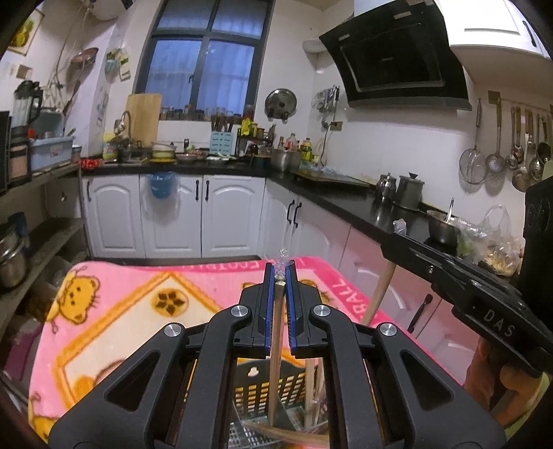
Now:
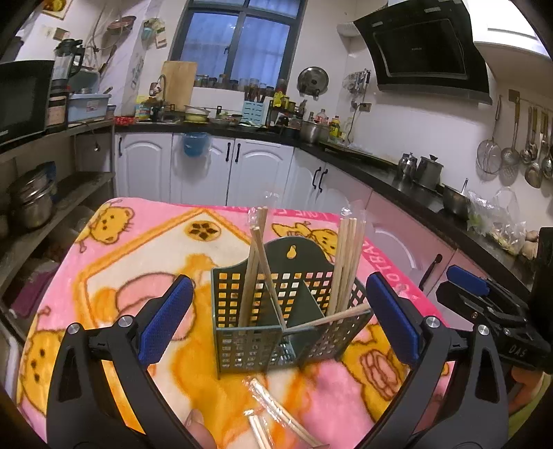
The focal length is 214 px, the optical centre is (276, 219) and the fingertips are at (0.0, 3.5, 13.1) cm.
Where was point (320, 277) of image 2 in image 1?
[291, 379]
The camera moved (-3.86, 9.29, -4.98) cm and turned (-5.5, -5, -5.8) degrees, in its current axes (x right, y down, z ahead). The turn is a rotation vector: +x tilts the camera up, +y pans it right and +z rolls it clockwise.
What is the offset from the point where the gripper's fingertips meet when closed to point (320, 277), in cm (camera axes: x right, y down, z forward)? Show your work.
Match in image 1: (291, 379)
Lens distortion: too large to triangulate
Depth ≈ 26.5 cm
Right of the camera ≈ 5.7 cm
Down from the camera ≈ 7.5 cm
From the fingertips = (right, down, depth) − fingertips = (5.7, 7.5, 26.5) − (0.0, 3.5, 13.1) = (5.7, 4.0, 13.4) cm
Between the fingers? no
